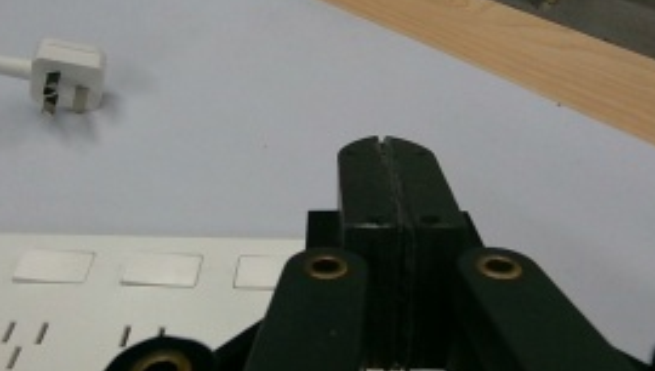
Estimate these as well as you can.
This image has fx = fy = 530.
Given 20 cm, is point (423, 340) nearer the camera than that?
yes
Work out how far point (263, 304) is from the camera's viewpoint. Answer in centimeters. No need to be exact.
19 cm
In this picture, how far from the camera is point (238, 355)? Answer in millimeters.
66 mm
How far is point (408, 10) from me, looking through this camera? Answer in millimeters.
375 mm
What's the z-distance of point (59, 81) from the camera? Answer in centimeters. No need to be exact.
28 cm
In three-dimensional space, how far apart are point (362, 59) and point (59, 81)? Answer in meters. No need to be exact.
0.17 m
